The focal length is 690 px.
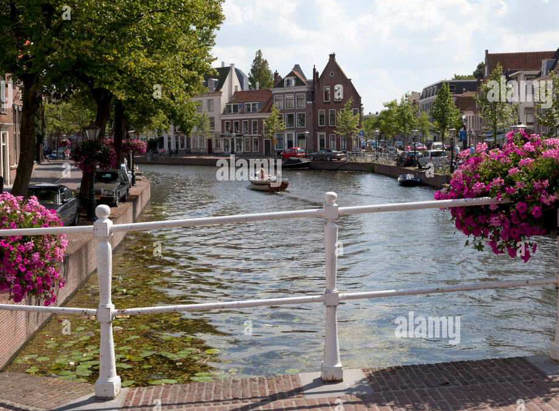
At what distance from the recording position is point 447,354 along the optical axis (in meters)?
10.8

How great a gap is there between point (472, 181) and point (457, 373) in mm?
1457

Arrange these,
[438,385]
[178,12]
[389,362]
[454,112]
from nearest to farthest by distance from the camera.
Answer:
[438,385] → [389,362] → [178,12] → [454,112]

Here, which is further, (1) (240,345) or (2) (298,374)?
(1) (240,345)

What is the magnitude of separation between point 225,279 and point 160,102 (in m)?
12.6

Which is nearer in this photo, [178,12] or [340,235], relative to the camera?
[178,12]

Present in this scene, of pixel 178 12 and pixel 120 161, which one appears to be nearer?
pixel 178 12

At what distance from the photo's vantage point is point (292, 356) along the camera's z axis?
10.4 metres

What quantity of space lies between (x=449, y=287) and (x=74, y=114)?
258ft

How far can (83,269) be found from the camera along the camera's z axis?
1539 centimetres

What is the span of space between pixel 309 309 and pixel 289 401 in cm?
924

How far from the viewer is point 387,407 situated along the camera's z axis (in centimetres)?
445

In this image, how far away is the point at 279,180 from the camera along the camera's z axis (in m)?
46.7

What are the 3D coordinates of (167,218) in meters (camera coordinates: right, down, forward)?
(-5.07, 0.60, 30.84)

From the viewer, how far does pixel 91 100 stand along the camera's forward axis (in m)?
30.9

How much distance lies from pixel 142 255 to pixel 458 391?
53.7 ft

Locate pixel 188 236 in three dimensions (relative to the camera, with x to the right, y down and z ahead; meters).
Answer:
(-3.35, 1.15, 25.00)

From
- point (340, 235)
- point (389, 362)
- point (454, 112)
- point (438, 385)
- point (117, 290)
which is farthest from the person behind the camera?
point (454, 112)

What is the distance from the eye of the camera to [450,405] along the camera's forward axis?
4.46 meters

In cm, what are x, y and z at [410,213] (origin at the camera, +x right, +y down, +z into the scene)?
(607, 39, 3209)

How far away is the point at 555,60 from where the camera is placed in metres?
63.7

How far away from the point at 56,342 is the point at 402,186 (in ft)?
137

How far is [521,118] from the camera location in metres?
71.2
